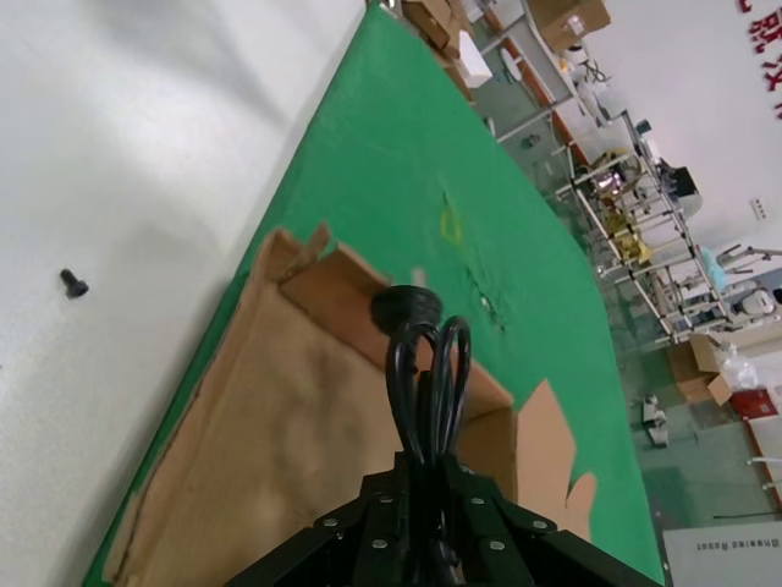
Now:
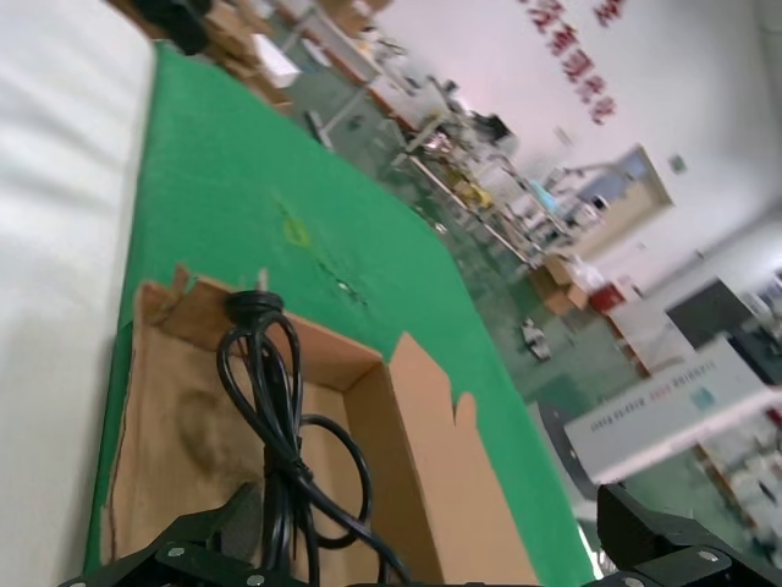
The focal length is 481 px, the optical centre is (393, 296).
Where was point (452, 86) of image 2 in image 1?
[645, 126]
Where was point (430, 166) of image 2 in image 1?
[594, 205]
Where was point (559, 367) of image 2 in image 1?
[672, 459]
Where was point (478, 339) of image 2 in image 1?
[614, 409]
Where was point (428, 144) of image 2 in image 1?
[598, 182]
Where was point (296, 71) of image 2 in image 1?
[489, 74]
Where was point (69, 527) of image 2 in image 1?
[102, 489]
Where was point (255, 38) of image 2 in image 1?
[460, 34]
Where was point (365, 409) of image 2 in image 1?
[475, 456]
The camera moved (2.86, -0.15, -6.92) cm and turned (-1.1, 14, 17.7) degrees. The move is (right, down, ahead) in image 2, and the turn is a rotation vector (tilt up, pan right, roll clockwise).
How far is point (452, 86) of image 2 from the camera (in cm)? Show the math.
Match in image 1: (645, 126)
Lens distortion: small
With the camera's turn undone = (645, 126) rotated by (1.1, -14, -17.7) degrees = (454, 82)
Shift in y = 82 - 86 = -4 px, too small to triangulate
Depth ≈ 447.8 cm
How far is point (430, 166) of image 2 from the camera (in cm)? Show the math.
Match in image 1: (594, 205)
Lens distortion: small
With the camera's turn undone = (594, 205) rotated by (1.1, -14, -17.7) degrees = (433, 165)
Shift in x = 433 - 430 = 3 px, too small to triangulate
Depth ≈ 495.5 cm
